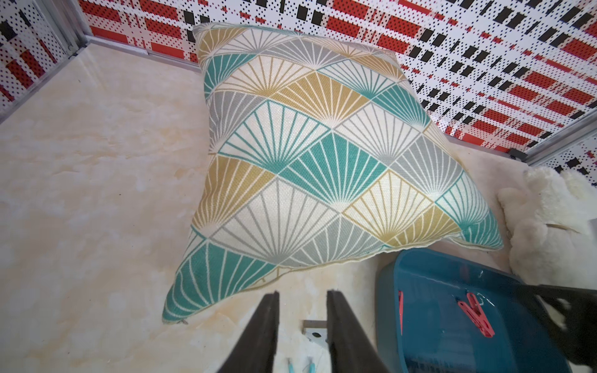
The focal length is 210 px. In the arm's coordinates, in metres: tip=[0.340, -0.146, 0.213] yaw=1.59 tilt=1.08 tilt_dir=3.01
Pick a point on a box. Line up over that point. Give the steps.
Box: pixel (436, 322)
Spot straight below the gripper: (257, 322)
Offset right in the image ~ 0.263 m
Offset up in the image ~ 0.002 m
Image right, in the arm's axes = (cos(yaw), sin(yaw)) = (cos(1.59), sin(1.59)) = (-0.019, 1.000)
Image up, in the arm's axes = (-sin(yaw), cos(yaw)) = (-1.000, -0.019)
Move = offset right * image right + offset up * image up = 0.263 * (-0.019, 1.000) + 0.002 * (-1.000, -0.019) = (-0.007, 0.263) m
New position = tip + move = (0.340, -0.146) + (-0.007, 0.263) = (0.333, 0.117) m
Distance to move = sqrt((-0.007)**2 + 0.263**2) = 0.263 m
Lined up to begin with (within 0.02 m)? 0.263 >= 0.02, so no
